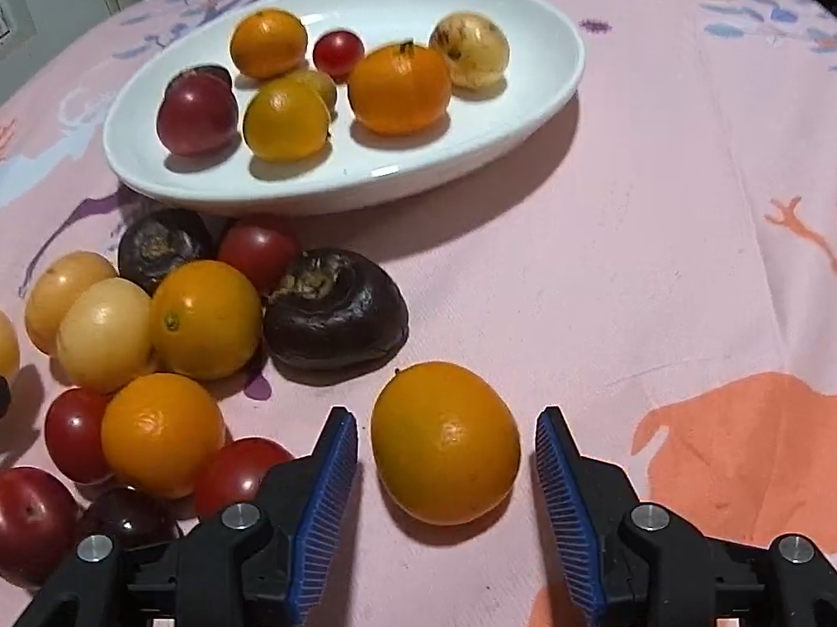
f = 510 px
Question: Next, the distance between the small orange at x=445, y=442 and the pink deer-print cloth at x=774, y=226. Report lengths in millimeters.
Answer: approx. 163 mm

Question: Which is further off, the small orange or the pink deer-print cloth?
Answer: the pink deer-print cloth

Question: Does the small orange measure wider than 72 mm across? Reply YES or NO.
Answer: NO

